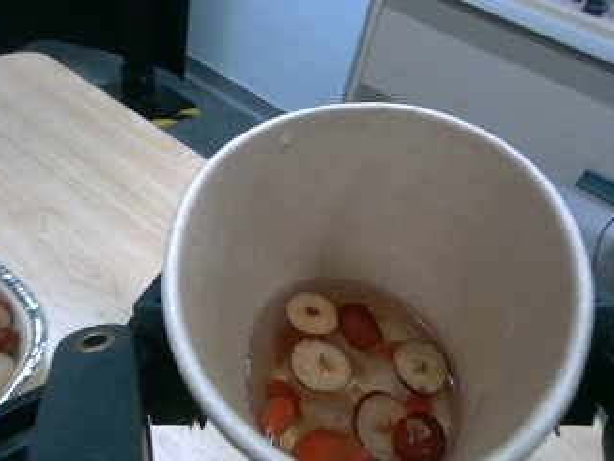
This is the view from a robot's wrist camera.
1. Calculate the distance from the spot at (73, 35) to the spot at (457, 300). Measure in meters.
roughly 1.896 meters
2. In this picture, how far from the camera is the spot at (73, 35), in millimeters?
roughly 1590 millimeters
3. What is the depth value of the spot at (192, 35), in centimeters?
roughly 178.6 centimeters
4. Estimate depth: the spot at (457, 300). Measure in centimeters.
roughly 11.1 centimeters
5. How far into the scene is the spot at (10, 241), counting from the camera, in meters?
roughly 0.356 meters
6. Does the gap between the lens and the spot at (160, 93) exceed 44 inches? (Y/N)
Y
